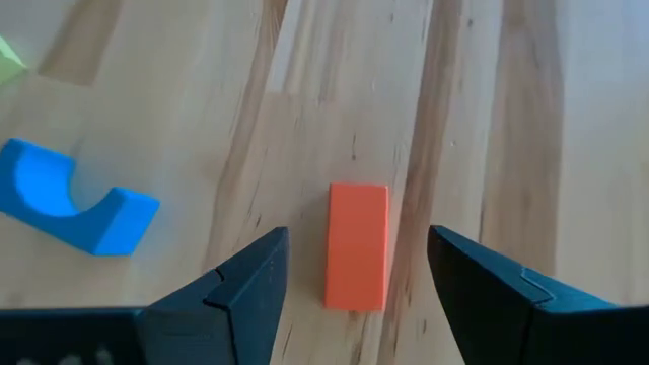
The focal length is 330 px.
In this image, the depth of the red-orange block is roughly 6 in.
